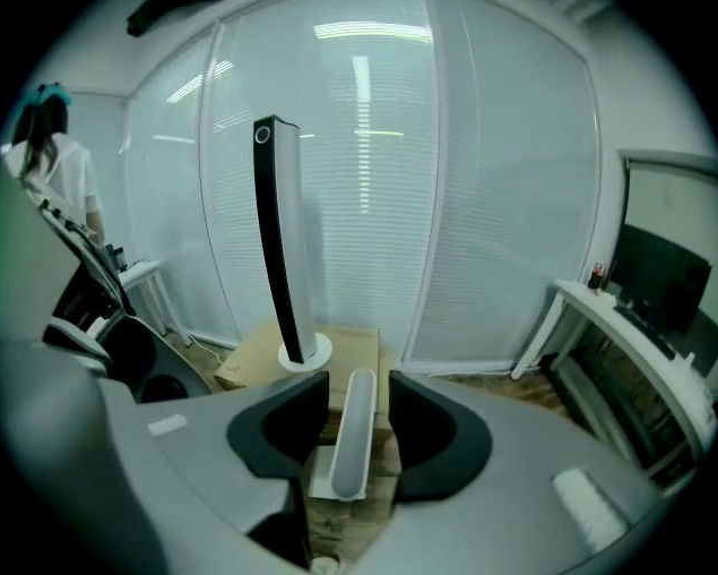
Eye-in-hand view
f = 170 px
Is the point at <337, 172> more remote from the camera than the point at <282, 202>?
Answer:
Yep.
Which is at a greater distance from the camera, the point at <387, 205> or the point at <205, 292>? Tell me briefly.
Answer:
That would be the point at <205, 292>.
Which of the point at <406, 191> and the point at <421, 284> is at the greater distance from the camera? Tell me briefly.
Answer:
The point at <421, 284> sits farther back.
